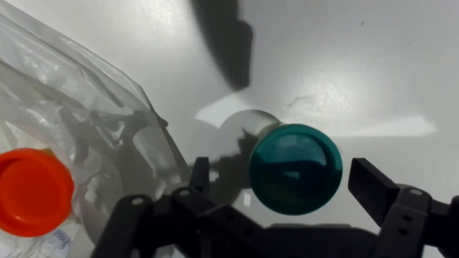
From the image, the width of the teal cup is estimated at 5.0 centimetres.
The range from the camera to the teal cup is 14.7 centimetres.
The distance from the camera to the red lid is 15.0 centimetres.
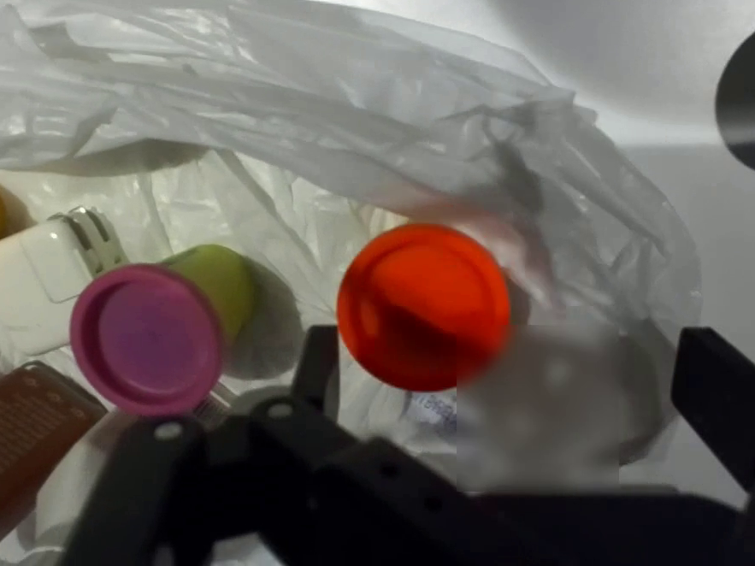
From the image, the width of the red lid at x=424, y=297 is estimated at 5.0 centimetres.
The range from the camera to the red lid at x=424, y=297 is 18.5 centimetres.
